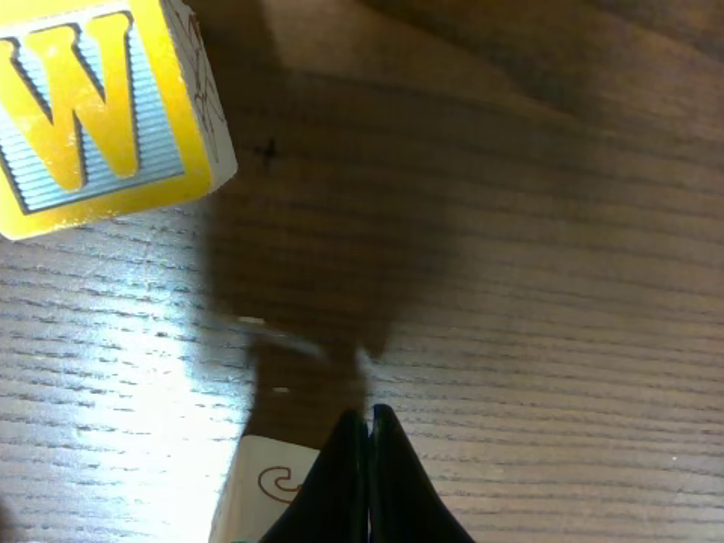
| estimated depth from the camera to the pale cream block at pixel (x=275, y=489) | 10 centimetres. |
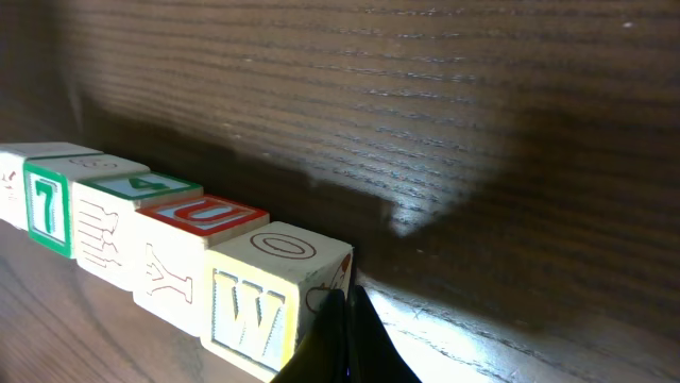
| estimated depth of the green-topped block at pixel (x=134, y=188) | 11 centimetres. |
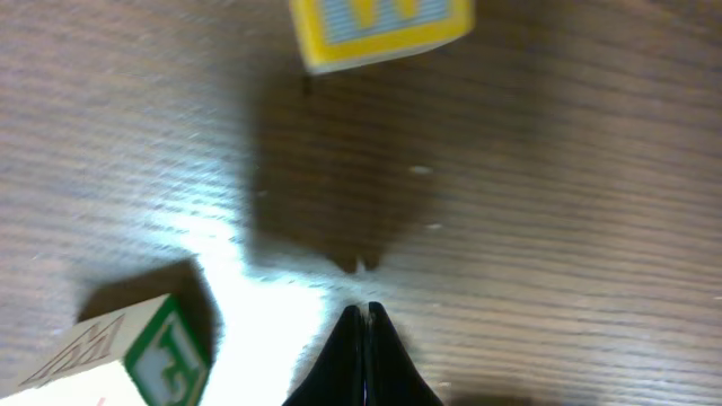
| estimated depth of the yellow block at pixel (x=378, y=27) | 6 centimetres. |
